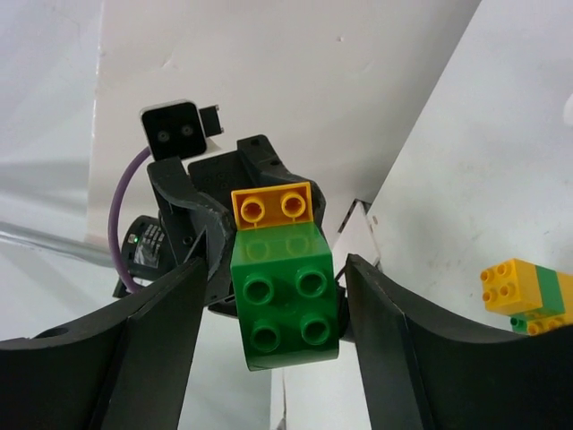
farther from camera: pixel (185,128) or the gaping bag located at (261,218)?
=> No gaping bag in view, so I can't say.
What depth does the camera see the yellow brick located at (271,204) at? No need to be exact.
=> about 14 cm
